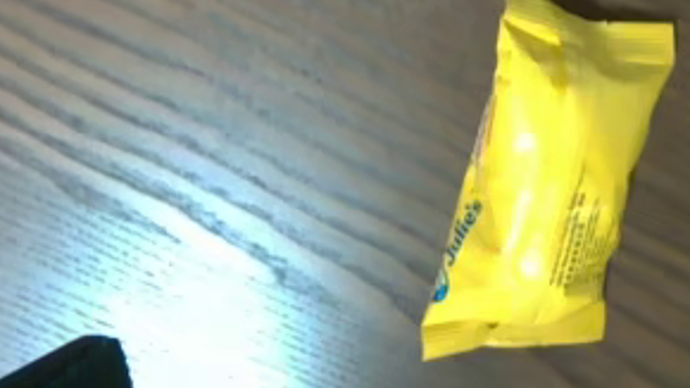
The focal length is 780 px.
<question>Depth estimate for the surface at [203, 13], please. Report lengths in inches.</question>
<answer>10.1 in.</answer>
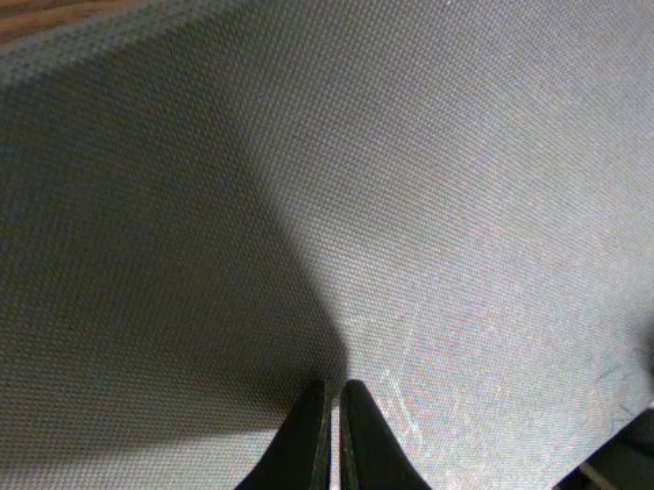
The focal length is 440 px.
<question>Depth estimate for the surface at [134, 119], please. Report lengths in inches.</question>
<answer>2.5 in.</answer>
